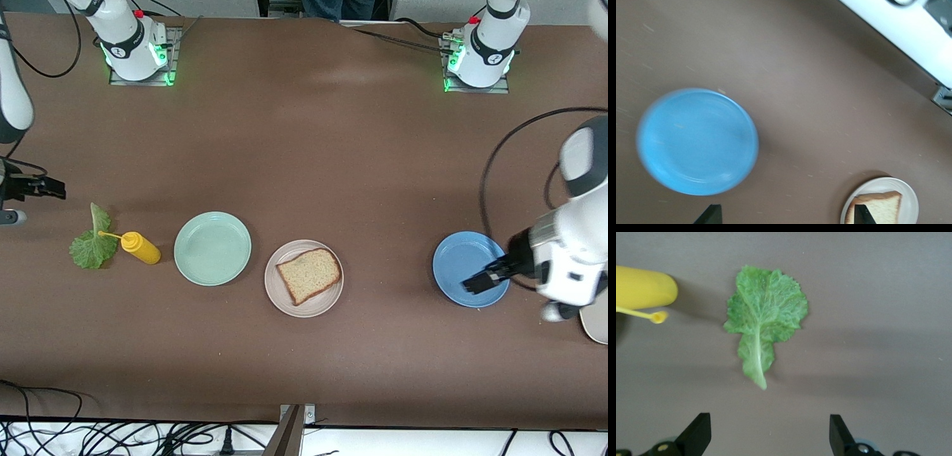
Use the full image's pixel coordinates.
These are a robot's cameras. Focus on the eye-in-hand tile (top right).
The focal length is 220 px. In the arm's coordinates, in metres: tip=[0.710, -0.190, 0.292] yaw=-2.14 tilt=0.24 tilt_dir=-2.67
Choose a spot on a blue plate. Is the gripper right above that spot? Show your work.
Blue plate: at (696, 142)
Where the gripper would land: (766, 124)
Offset right in the picture: about -0.133 m
Offset up in the picture: about -0.024 m
Picture right, in the arm's axes = (cos(yaw), sin(yaw)) = (cos(-2.14), sin(-2.14)) = (-0.539, -0.842)
Picture up, in the arm's axes = (-sin(yaw), cos(yaw)) = (0.842, -0.539)
Move = offset right * picture right + offset up * picture up = -0.133 * (-0.539, -0.842) + (-0.024) * (0.842, -0.539) = (0.051, 0.125) m
Goal = tip + move = (0.710, -0.190) + (0.051, 0.125) = (0.761, -0.065) m
Length of the move = sqrt(0.051^2 + 0.125^2) = 0.135 m
Lined up (within 0.02 m)? 0.135 >= 0.02, so no
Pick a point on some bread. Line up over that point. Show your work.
Bread: at (879, 209)
Where the gripper would land: (766, 124)
Offset right in the picture: about 0.258 m
Offset up in the picture: about -0.225 m
Picture right, in the arm's axes = (cos(yaw), sin(yaw)) = (cos(-2.14), sin(-2.14)) = (-0.539, -0.842)
Picture up, in the arm's axes = (-sin(yaw), cos(yaw)) = (0.842, -0.539)
Move = offset right * picture right + offset up * picture up = 0.258 * (-0.539, -0.842) + (-0.225) * (0.842, -0.539) = (-0.329, -0.096) m
Goal = tip + move = (0.710, -0.190) + (-0.329, -0.096) = (0.381, -0.286) m
Length of the move = sqrt((-0.329)^2 + (-0.096)^2) = 0.343 m
Lined up before the move (within 0.02 m)? 0.343 >= 0.02, so no
